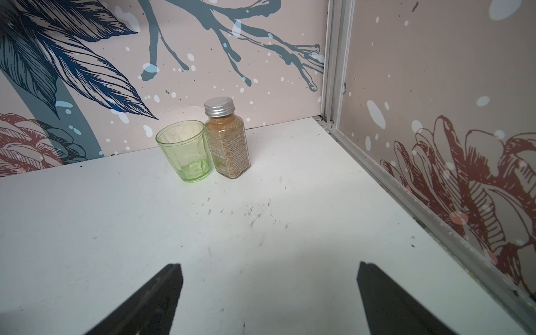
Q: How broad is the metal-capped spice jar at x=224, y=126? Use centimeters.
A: It measures about 5.8 cm.
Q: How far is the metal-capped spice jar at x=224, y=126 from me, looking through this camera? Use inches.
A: Around 10.7 in.
